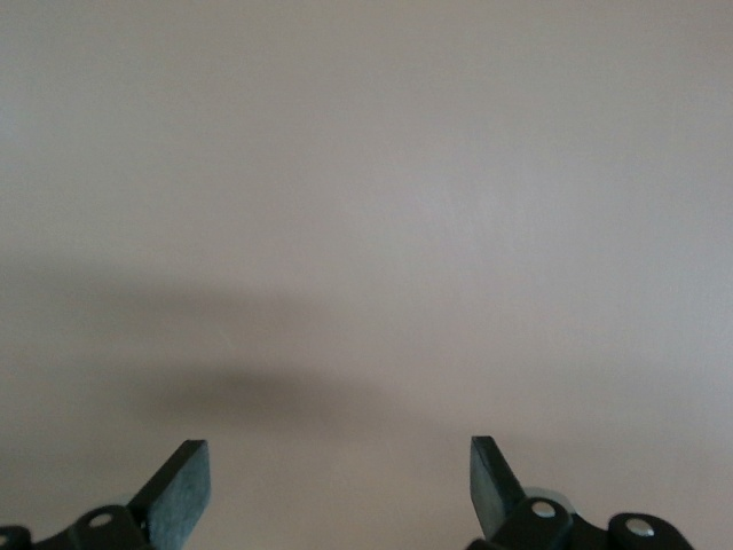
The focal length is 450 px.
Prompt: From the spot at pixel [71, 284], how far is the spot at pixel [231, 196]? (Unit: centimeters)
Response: 11.9

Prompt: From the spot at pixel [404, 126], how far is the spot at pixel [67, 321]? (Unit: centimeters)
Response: 26.1

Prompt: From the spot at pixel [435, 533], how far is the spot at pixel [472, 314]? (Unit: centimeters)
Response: 16.9

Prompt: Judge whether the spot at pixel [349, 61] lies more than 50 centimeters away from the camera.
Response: No.

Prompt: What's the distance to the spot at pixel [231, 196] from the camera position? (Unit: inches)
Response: 11.6

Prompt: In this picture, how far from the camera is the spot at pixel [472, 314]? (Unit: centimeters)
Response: 32.3

